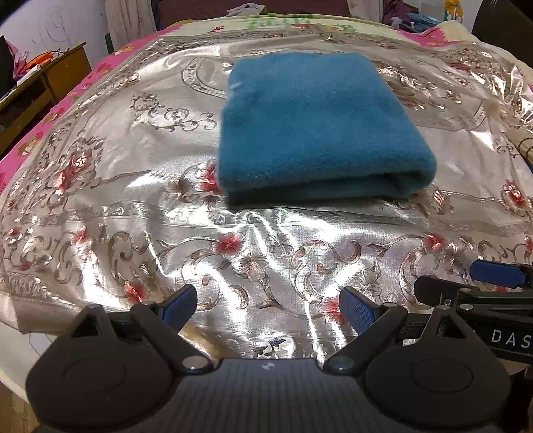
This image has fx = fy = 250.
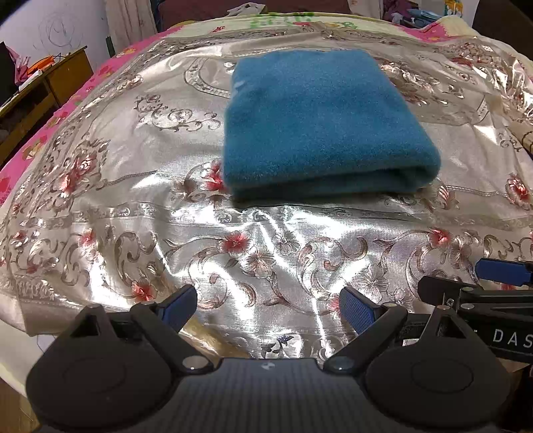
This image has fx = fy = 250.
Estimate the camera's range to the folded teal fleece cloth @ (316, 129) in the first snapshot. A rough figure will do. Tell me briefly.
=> 21 cm from the camera.
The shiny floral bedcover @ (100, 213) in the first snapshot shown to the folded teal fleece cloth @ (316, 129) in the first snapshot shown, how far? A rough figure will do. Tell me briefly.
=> Straight line: 24 cm.
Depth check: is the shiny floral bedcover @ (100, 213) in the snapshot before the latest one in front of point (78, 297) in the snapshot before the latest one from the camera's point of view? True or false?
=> false
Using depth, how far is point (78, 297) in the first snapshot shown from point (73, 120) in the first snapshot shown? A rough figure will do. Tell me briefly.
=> My estimate is 42 cm.
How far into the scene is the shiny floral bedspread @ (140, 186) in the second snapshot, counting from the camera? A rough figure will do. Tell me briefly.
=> Estimated at 24 cm.
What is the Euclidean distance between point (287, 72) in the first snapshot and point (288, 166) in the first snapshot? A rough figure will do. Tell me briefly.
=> Around 16 cm.
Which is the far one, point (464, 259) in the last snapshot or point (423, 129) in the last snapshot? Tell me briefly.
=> Looks like point (423, 129) in the last snapshot.
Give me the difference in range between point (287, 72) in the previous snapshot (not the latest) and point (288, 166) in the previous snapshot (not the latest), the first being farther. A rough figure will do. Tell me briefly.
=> By about 6 cm.
